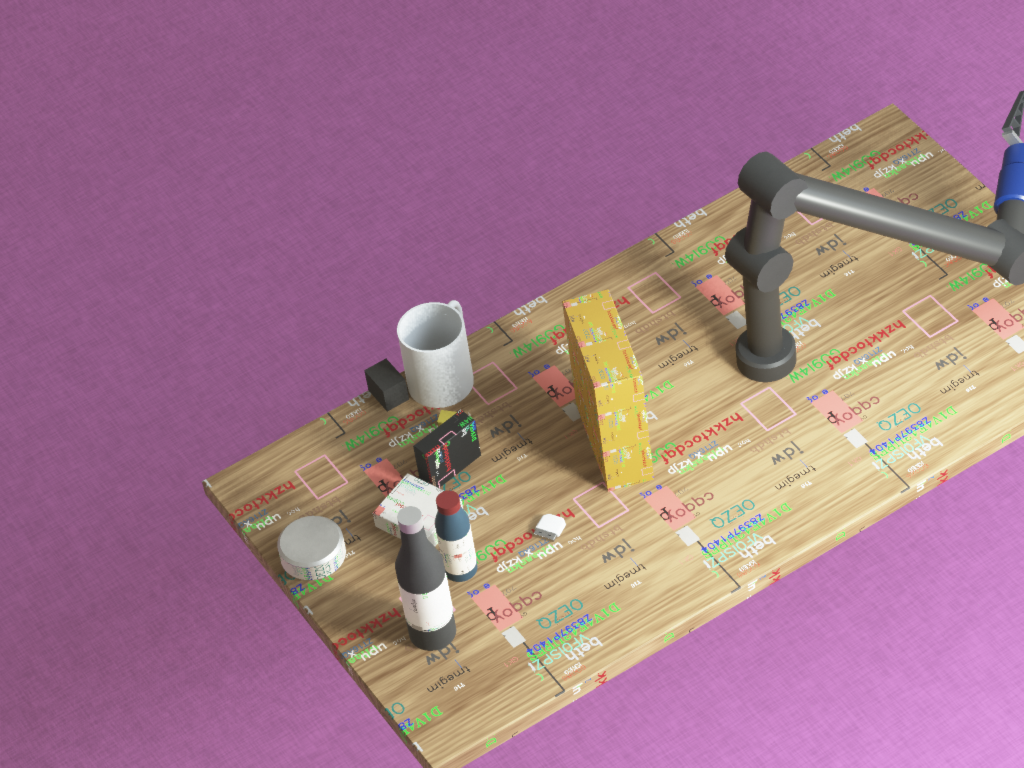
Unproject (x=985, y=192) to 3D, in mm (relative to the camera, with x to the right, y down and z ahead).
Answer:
(652, -264, 4715)

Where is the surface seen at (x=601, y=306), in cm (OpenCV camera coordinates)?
(11.4, -9.9, 437.0)

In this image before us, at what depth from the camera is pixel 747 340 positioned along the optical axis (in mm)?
4533

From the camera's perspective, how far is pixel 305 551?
4.37 m

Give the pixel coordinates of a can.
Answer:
(311, 548)

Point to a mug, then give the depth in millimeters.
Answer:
[436,354], 4480 millimeters

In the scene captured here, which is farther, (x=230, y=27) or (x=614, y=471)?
(x=230, y=27)

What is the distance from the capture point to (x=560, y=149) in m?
6.02

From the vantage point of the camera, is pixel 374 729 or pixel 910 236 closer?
pixel 910 236

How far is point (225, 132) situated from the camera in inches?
241.68

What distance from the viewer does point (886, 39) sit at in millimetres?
6119

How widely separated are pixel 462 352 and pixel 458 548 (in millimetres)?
320

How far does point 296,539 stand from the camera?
172.72 inches

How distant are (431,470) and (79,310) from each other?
1.60m

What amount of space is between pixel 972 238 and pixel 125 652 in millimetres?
1662

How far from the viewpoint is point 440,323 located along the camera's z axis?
4560mm

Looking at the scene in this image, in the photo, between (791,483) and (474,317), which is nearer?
(791,483)

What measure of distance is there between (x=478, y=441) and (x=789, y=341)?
434 mm

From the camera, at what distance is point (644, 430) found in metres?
4.36
